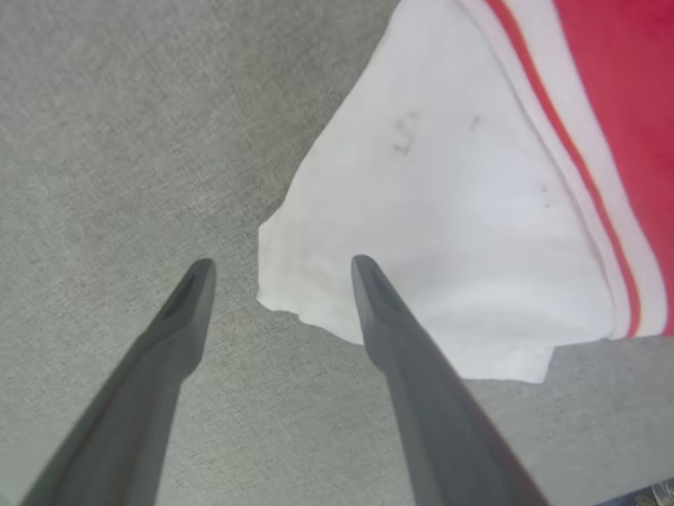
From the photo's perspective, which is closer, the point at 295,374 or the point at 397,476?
the point at 295,374

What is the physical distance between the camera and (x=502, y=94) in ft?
0.387

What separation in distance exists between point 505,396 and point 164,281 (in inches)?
6.38

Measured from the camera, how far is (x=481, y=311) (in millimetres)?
142

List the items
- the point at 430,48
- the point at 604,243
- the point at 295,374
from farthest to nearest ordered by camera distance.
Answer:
the point at 295,374 > the point at 604,243 > the point at 430,48

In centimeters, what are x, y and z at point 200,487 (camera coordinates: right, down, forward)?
(-7.9, 13.7, 19.4)

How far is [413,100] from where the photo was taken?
0.119 m

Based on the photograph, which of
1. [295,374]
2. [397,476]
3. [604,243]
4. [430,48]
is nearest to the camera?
[430,48]

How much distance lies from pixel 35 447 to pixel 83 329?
0.112 meters

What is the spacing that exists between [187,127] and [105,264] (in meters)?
0.074

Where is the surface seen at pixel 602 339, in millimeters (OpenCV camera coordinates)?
(109, 36, 151)

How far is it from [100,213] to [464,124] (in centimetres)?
14.8

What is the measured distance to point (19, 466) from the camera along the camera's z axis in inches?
7.95

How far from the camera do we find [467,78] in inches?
4.57

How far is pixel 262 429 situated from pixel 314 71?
0.543ft

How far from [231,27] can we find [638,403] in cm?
23.9

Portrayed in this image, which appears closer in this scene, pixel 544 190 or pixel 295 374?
pixel 544 190

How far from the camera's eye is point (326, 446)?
17.7cm

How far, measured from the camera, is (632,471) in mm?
197

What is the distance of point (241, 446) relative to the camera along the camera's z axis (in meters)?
0.179

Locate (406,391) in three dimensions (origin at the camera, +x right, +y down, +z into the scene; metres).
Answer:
(0.014, 0.028, 0.072)

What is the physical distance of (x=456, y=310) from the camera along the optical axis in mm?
142
